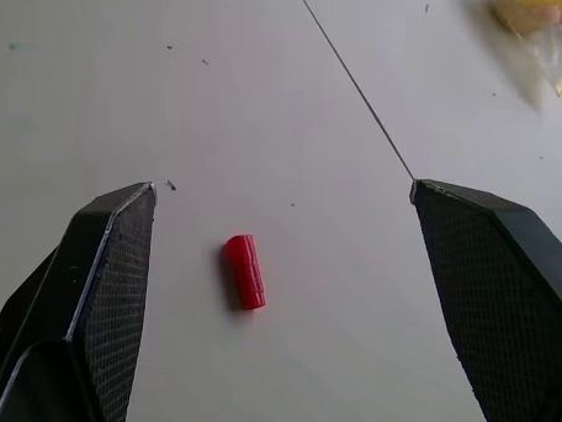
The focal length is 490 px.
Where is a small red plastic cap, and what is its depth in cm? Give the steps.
Position in the image: (239, 249)
Edge pixels: (237, 235), (253, 309)
Size in the image = sqrt((253 - 237)^2 + (309 - 235)^2) = 76 px
Actual size ≈ 3.2 cm
Distance = focal length * actual size / size in the image = 490 * 3.2 / 76 = 20.6 cm
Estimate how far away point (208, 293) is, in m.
0.208
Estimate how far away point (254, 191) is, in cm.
23.9
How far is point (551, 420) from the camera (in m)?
0.061
